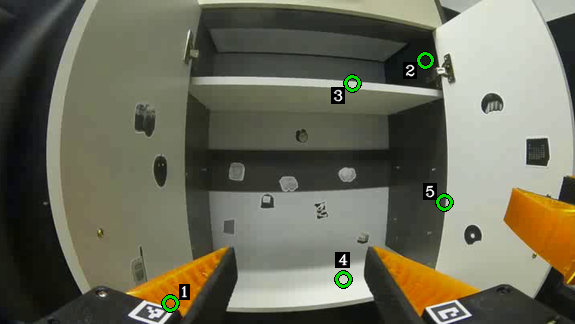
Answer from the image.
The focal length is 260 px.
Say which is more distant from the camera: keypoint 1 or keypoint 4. keypoint 4
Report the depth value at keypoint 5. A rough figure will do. 42 cm
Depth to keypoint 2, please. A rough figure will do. 46 cm
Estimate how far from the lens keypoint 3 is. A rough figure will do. 41 cm
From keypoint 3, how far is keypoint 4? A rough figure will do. 45 cm
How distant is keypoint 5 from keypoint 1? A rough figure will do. 48 cm
